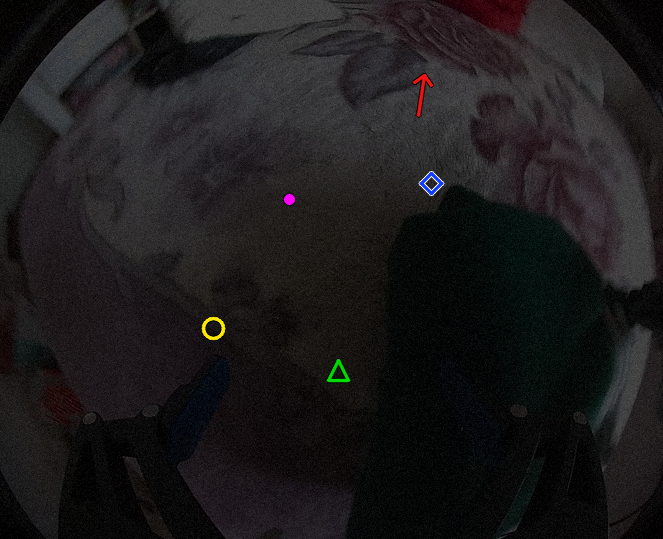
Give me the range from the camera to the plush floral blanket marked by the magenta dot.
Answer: about 21.4 cm
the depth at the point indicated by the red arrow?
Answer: about 26.0 cm
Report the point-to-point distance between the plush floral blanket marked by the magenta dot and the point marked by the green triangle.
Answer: about 15.0 cm
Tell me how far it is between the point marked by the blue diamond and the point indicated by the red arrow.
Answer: about 21.1 cm
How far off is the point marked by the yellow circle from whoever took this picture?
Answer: about 19.3 cm
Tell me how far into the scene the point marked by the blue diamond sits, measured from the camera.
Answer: about 22.3 cm
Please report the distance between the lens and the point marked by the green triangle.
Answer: about 19.2 cm
